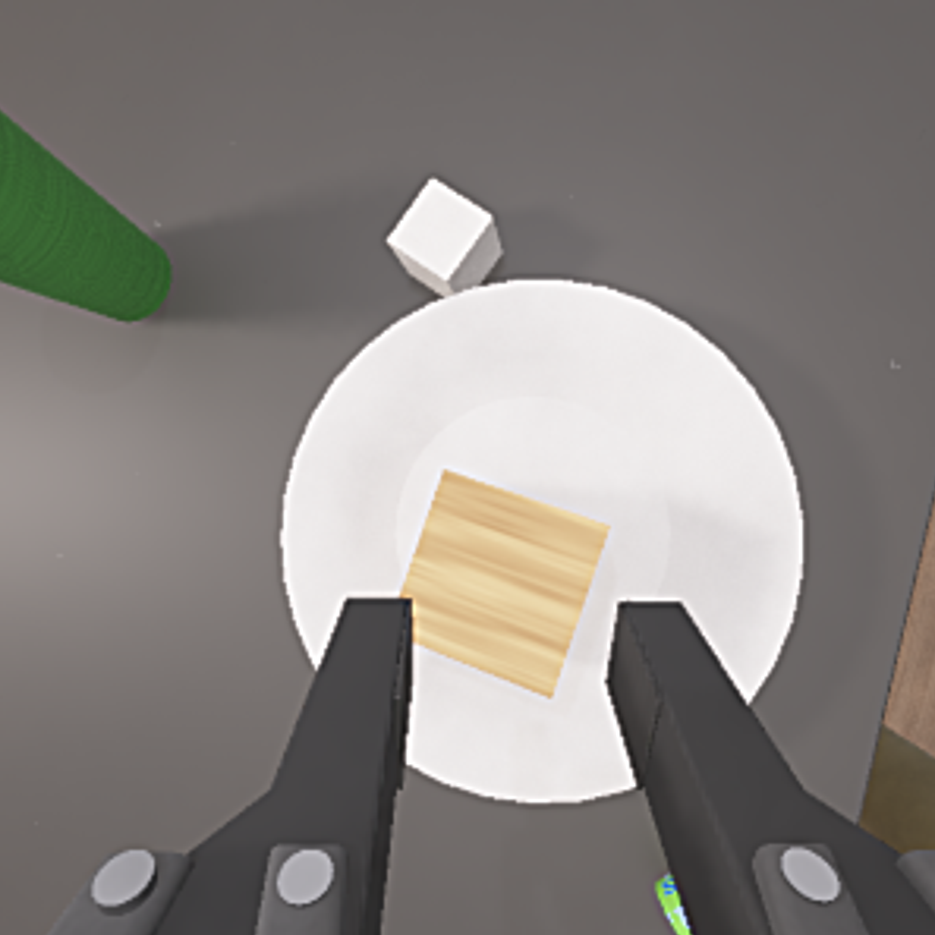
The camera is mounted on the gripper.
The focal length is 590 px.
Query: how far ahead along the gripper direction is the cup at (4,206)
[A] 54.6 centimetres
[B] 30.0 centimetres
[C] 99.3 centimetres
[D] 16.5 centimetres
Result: [D] 16.5 centimetres
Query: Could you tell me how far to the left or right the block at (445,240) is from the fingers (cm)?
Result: Left by 1.4 centimetres.
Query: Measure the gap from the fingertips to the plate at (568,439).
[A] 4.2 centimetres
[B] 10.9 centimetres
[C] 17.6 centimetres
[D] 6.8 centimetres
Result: [C] 17.6 centimetres
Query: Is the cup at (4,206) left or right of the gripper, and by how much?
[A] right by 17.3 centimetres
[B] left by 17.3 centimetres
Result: [B] left by 17.3 centimetres
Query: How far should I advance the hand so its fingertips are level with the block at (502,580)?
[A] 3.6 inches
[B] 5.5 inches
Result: [A] 3.6 inches
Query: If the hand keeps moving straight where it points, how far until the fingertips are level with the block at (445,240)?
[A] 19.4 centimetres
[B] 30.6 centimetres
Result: [A] 19.4 centimetres
